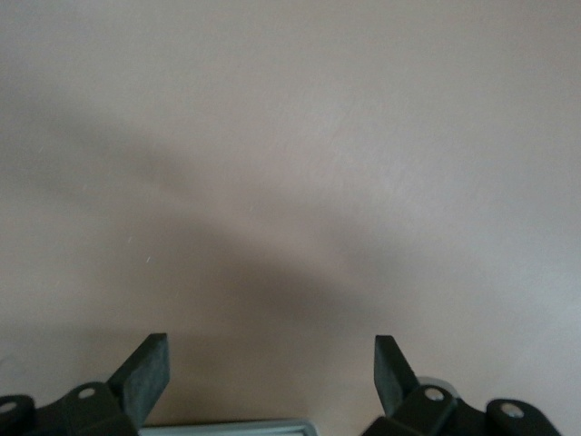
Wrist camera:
Prompt: Give an estimate of the distance between the point at (x=73, y=125) and the point at (x=461, y=328).
[A] 78.2 cm
[B] 29.9 cm
[C] 18.5 cm
[D] 48.4 cm
Response: [D] 48.4 cm

Prompt: The point at (x=339, y=292) and the point at (x=362, y=353): distance?
[A] 5.1 cm
[B] 9.8 cm
Response: [B] 9.8 cm

Prompt: depth of the point at (x=362, y=353)
[A] 155.8 cm
[B] 43.3 cm
[C] 82.1 cm
Response: [B] 43.3 cm

Prompt: Is the point at (x=461, y=328) in front of the point at (x=73, y=125), as seen from the camera?
[A] Yes
[B] No
Response: [B] No

Prompt: Find the distance between the point at (x=339, y=292) and the camera.
[A] 75.3 cm
[B] 39.4 cm
[C] 20.6 cm
[D] 143.8 cm
Response: [B] 39.4 cm

